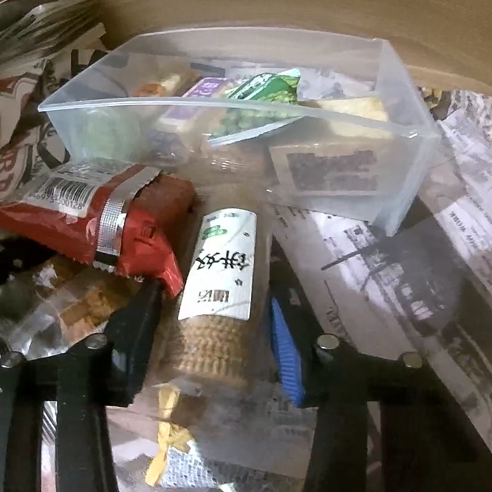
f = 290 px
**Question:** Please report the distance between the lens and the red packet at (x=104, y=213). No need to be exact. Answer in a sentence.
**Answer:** From the lens, the red packet at (x=104, y=213) is about 12cm away.

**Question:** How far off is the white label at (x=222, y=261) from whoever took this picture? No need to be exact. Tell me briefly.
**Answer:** The depth of the white label at (x=222, y=261) is 11cm.

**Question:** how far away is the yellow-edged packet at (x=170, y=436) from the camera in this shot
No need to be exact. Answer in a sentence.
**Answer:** In camera coordinates, the yellow-edged packet at (x=170, y=436) has a depth of 10cm.

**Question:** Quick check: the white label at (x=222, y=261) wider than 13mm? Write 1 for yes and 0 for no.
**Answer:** 1

